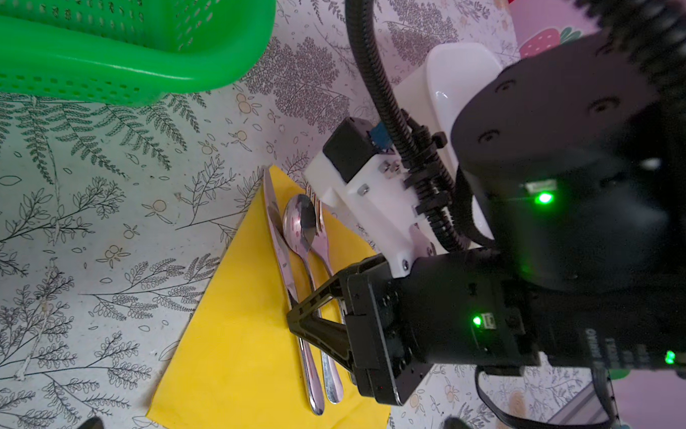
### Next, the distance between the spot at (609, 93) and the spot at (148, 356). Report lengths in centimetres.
23.9 centimetres.

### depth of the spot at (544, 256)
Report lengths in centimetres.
12.6 centimetres.

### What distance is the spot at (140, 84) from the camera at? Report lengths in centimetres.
13.7 centimetres.

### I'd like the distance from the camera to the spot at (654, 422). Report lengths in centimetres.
62.6 centimetres.

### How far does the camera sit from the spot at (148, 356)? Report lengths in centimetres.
19.2 centimetres.

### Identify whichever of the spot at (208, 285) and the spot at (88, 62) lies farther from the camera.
The spot at (208, 285).

